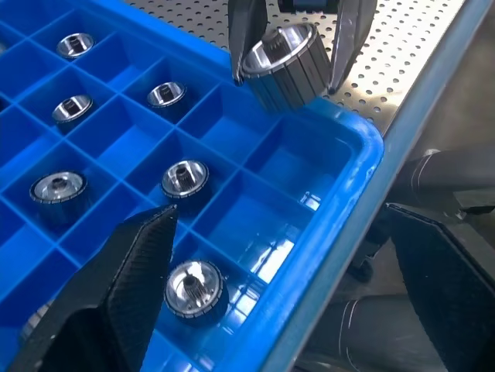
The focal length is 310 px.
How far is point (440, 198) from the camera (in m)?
0.459
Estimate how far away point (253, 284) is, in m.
0.174
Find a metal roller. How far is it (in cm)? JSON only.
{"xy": [286, 69], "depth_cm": 12.8}
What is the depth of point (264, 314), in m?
0.137
